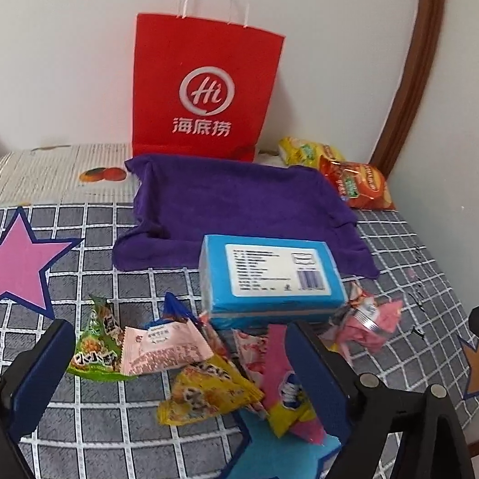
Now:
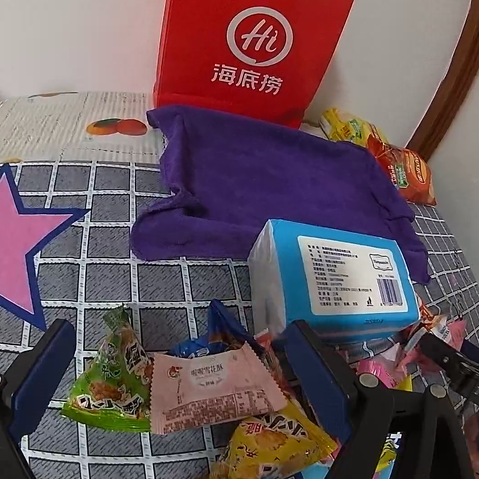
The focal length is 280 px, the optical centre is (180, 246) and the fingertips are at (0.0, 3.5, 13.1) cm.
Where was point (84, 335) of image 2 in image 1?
[80, 321]
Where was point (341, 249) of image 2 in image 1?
[264, 251]
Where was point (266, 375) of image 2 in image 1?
[200, 338]
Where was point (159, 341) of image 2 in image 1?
[132, 324]
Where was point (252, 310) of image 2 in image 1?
[201, 303]
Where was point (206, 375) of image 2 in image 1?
[157, 337]
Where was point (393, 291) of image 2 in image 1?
[314, 279]
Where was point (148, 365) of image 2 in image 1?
[120, 333]
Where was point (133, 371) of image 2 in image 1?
[109, 334]
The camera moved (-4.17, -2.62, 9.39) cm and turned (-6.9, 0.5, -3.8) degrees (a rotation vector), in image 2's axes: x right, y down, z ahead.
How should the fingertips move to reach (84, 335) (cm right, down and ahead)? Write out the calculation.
Match in image 1: (80, 321)
Lens distortion: large, but it mostly cancels out here
Corrected for the turn = (80, 321) rotated by (6.9, -0.5, 3.8) degrees = (76, 279)
Parallax in y = 279 - 335 = -56 px
Pixels from centre = 279 - 246 = 33 px
Depth = (focal length * move down - pixels from centre * move ahead) / parallax = (280 * (-2.62) - 33 * 9.39) / (-56) = (-733.6 - 309.87) / (-56) = -1043.47 / (-56) = 18.6 cm
Right of the camera ~ -7.0 cm
Down from the camera ~ 6.5 cm
Offset = (right, down, depth) - fingertips = (-7.0, 6.5, 18.6) - (0.0, 3.5, 13.1) = (-7.0, 3.0, 5.5) cm
Between the fingers? no
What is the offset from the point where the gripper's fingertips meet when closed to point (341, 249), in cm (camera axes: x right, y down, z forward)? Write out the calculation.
Match in image 1: (264, 251)
Lens distortion: too large to triangulate
Depth ~ 19.9 cm
Right of the camera ~ 13.0 cm
Down from the camera ~ 0.3 cm
Offset = (right, down, depth) - fingertips = (13.0, 0.3, 19.9) - (0.0, 3.5, 13.1) = (13.0, -3.2, 6.8) cm
Between the fingers? no
